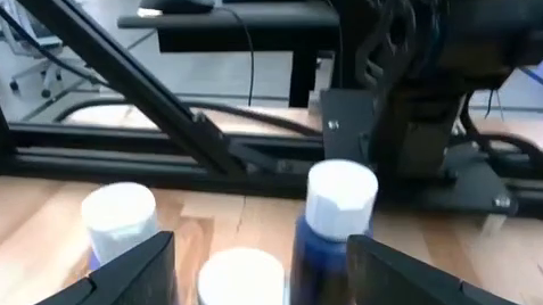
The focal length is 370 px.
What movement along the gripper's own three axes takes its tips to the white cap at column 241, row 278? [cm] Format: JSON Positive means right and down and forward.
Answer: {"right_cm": -0.7, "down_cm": 0.8, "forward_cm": -0.4}
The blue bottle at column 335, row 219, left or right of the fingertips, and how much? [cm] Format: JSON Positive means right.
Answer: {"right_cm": 3.1}
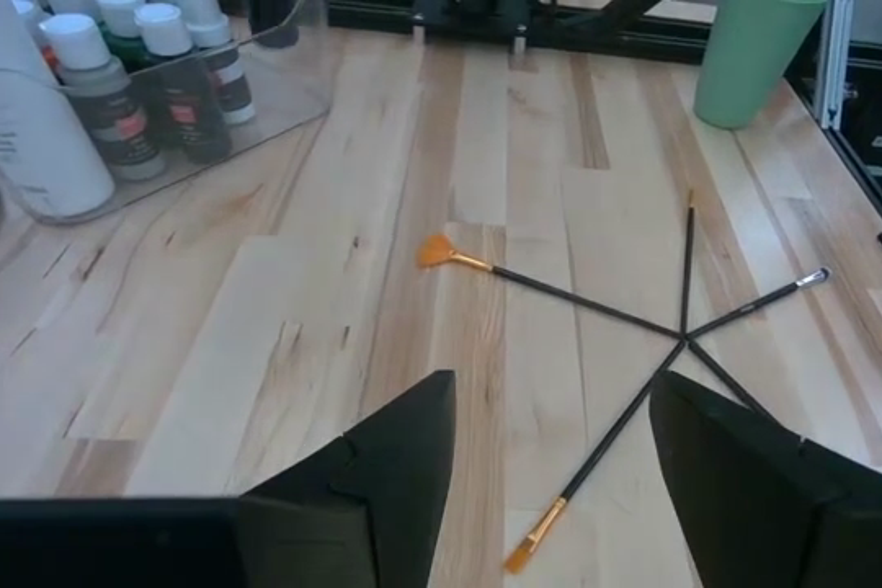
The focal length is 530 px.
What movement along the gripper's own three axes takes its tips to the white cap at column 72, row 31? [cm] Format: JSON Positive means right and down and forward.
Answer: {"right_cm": -26.7, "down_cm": -9.7, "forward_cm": 23.8}
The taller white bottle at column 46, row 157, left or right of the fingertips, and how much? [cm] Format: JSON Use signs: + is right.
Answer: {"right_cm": -28.8}
